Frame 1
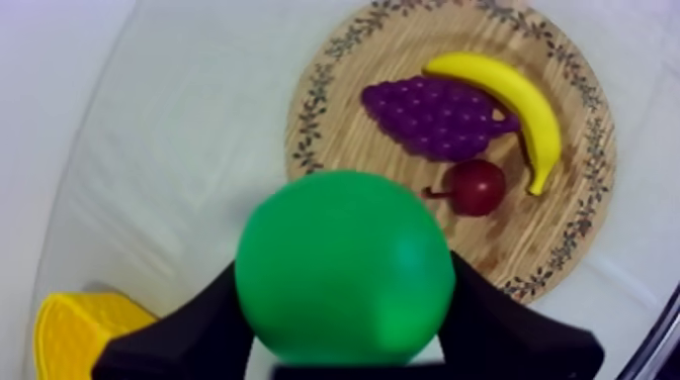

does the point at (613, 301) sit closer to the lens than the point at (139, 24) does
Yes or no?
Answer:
yes
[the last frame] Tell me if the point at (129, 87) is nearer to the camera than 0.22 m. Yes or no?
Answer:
no
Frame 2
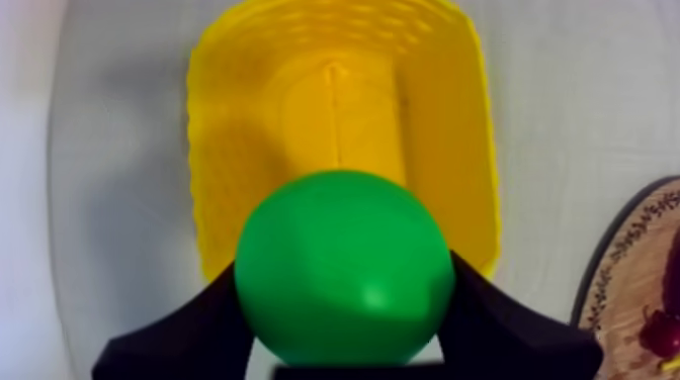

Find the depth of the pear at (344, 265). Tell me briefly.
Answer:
That's 0.097 m.
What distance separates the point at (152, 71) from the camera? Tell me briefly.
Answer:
Estimated at 0.341 m.
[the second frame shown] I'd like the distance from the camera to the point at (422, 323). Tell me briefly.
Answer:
I'd estimate 0.101 m.
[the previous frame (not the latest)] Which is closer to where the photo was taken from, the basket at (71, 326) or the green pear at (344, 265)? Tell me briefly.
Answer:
It looks like the green pear is nearer.
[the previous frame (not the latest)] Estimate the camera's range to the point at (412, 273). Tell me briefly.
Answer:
The point at (412, 273) sits about 0.098 m away.
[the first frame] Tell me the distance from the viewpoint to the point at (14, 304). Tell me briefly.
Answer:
It's 0.451 m away.
